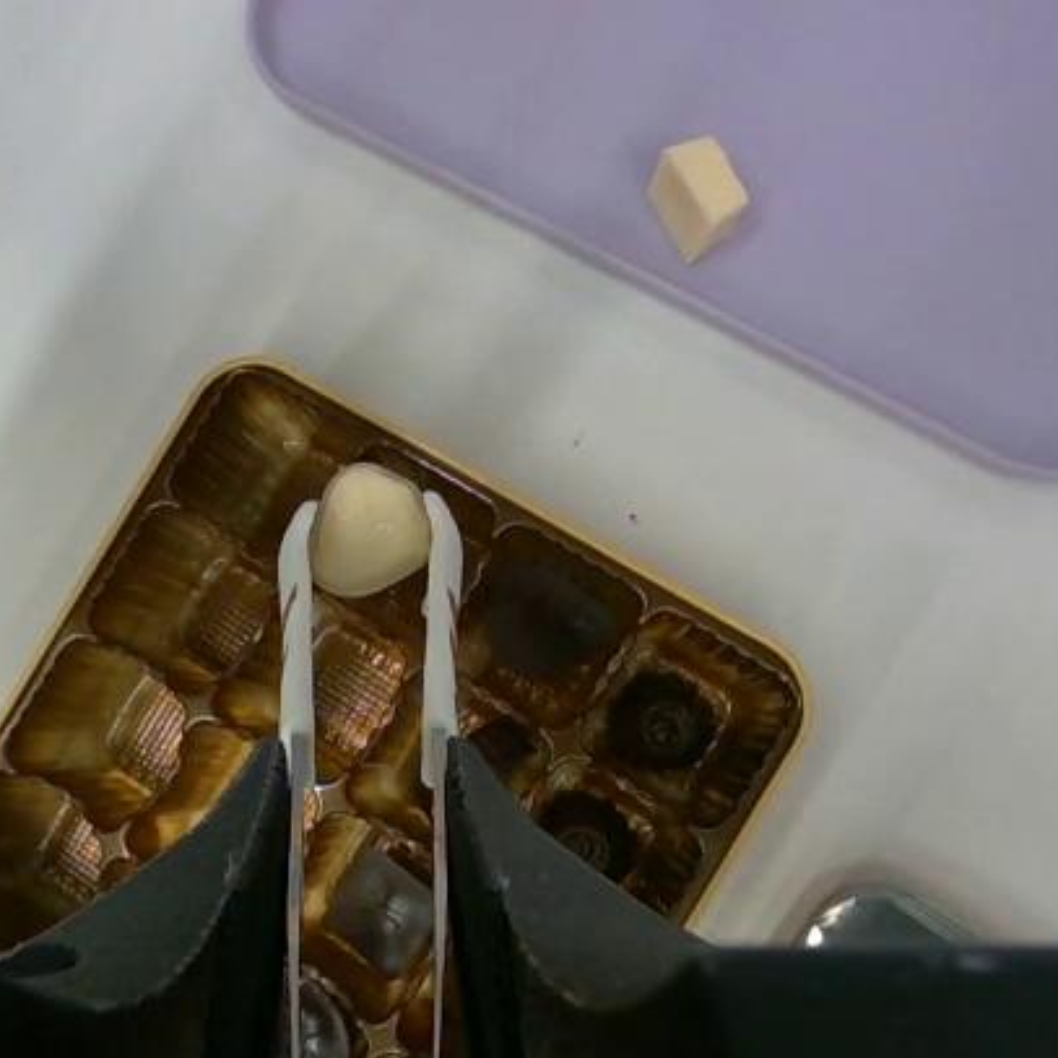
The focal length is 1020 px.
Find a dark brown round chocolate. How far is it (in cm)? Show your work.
Pixel: (661, 726)
Edge pixels: (609, 721), (713, 721)
Span in the image = 713 - 609 = 104 px
True span ≈ 2.5 cm
Depth = focal length · true span / span in the image = 1020 · 2.5 / 104 = 24.5 cm
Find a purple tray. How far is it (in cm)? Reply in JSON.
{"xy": [978, 235], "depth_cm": 29.5}
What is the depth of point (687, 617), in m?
0.248
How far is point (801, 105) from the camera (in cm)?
30.7
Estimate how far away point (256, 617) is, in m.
0.291
